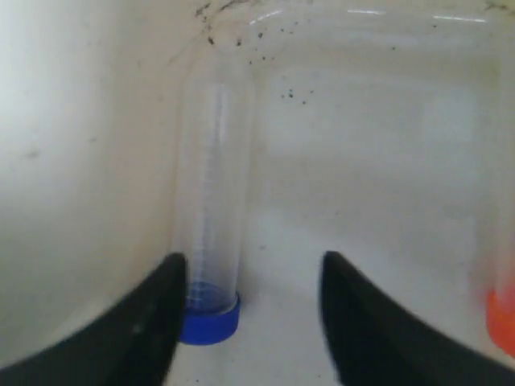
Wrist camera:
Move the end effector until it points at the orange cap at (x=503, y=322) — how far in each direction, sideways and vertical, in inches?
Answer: right 3.4, down 1.0
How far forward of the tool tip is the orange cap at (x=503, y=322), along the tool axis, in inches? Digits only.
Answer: 0.4
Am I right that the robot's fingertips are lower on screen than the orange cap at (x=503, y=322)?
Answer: no
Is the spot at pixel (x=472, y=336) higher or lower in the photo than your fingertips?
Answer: lower
